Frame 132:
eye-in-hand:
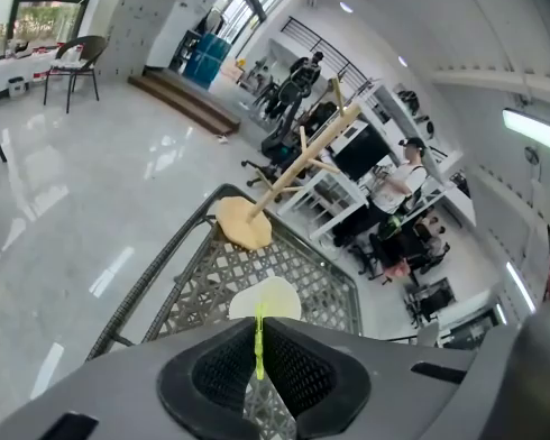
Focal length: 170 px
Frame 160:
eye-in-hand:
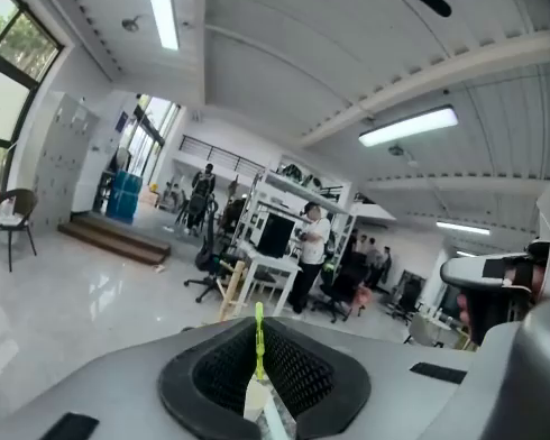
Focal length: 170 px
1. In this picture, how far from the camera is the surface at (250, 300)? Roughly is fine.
2.0 m
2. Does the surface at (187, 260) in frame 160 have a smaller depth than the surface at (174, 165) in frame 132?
no
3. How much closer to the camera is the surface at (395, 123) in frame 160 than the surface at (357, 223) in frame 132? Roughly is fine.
0.5 m
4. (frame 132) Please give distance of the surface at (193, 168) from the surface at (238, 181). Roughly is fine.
0.5 m
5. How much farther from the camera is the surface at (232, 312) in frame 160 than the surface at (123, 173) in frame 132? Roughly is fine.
0.7 m
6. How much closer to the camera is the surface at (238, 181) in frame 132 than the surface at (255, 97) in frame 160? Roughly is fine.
0.4 m
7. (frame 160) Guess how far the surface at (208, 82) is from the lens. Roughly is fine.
1.9 m
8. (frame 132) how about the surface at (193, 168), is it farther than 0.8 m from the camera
yes
